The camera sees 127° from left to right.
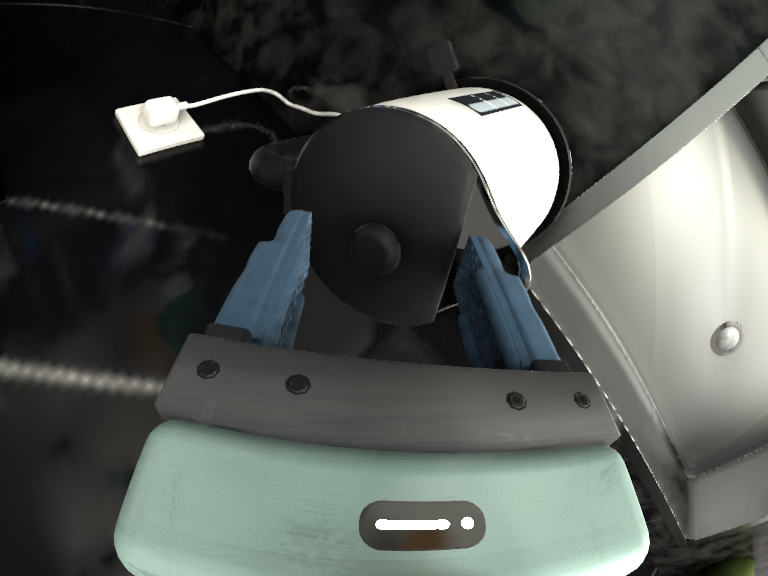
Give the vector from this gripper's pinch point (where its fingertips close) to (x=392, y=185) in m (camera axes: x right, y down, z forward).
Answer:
(0.002, -0.029, -0.003)

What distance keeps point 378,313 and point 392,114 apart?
0.106 m

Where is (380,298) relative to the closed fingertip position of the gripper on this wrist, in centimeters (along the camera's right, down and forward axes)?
(-0.3, 2.3, 3.3)

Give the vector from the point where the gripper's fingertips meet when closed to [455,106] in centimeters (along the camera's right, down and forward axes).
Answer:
(3.7, -8.1, 1.4)

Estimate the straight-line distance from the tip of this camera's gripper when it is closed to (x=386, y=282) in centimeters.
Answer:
2.8

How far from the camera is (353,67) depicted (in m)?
0.350

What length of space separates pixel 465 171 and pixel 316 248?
9.7cm

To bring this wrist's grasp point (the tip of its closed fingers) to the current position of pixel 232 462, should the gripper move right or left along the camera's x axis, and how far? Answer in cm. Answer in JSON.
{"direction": "left", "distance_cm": 2.4}

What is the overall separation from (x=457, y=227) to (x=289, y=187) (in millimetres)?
101

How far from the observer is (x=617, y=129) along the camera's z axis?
246 millimetres

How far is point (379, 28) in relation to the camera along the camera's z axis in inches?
12.25

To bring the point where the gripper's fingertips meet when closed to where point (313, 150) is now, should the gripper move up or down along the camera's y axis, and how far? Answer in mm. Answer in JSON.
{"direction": "up", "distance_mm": 54}

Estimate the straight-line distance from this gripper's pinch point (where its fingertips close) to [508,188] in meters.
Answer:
0.068

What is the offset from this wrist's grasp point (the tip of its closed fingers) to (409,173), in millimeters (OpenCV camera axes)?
(10, -33, -9)

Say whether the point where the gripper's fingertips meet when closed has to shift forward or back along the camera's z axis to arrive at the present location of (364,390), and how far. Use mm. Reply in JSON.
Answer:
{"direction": "back", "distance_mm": 91}

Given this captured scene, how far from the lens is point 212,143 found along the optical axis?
13.32 inches

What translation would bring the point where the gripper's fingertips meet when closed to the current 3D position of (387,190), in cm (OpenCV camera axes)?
(0.0, -2.7, -0.1)

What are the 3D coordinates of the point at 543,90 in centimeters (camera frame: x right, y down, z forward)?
(15.1, -18.6, 26.7)

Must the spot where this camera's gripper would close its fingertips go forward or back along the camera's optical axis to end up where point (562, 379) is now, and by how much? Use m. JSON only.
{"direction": "back", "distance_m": 0.082}

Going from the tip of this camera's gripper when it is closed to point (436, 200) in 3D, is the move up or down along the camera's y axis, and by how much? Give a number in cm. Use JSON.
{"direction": "up", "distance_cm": 2.1}
